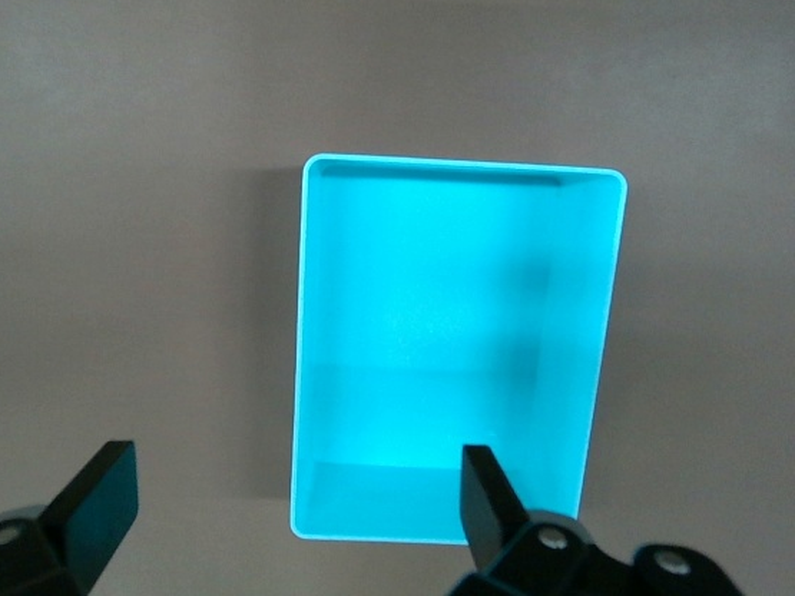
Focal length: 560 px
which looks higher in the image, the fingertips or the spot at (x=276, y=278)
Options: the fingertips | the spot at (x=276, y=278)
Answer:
the spot at (x=276, y=278)
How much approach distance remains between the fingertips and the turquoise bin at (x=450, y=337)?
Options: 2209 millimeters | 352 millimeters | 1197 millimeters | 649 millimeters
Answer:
352 millimeters
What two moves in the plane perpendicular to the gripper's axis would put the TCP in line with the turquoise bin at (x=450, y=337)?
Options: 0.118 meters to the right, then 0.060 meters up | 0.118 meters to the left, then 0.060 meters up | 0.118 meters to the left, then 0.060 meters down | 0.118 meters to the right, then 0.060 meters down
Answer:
0.118 meters to the right, then 0.060 meters down
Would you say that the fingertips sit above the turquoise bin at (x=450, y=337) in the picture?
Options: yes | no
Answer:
no
